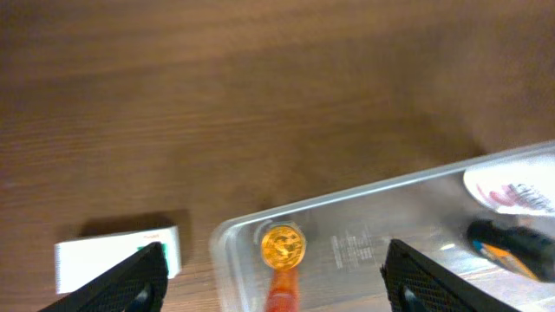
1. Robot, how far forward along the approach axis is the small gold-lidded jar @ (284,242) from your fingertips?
0.13 m
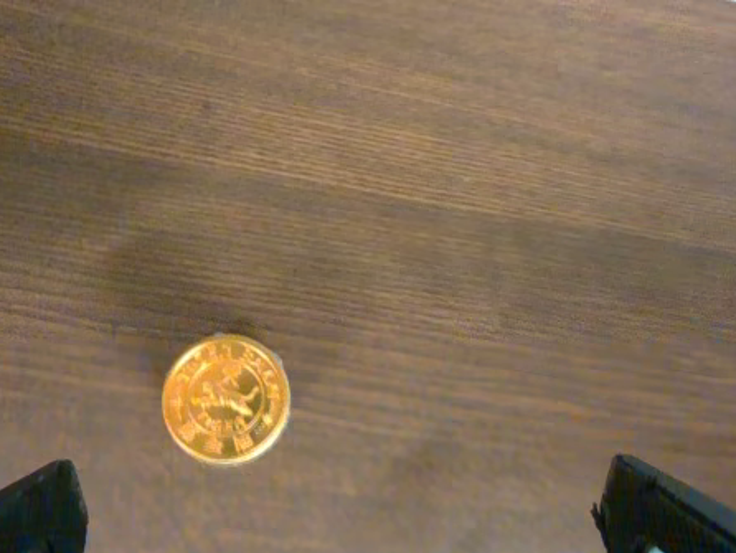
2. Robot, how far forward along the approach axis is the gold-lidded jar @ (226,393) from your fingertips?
0.07 m
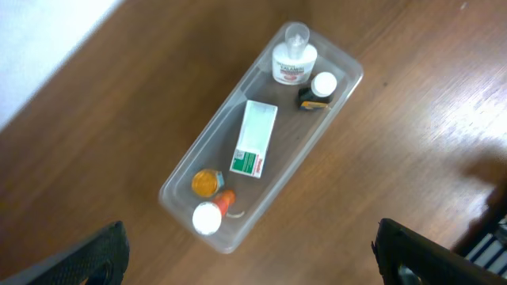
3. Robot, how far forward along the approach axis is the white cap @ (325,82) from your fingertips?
0.26 m
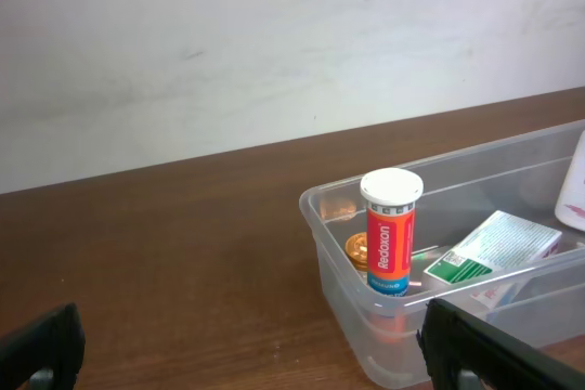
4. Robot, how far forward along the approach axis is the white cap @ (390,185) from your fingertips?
0.12 m
